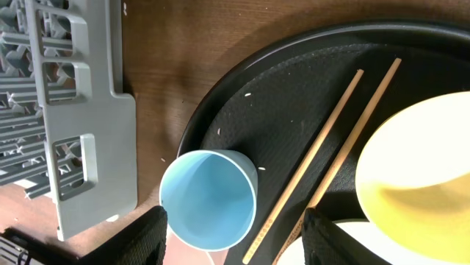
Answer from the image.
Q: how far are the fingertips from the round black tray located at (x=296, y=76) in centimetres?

Close to 16.0 centimetres.

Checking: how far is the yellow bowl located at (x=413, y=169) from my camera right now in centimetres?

I'd estimate 19.6 centimetres.

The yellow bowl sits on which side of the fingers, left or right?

Right, I think.

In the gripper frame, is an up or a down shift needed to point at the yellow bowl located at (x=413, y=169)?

It's down.

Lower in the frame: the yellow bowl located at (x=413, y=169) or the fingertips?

The fingertips are lower in the frame.

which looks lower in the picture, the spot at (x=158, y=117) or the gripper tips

The gripper tips are lower in the picture.

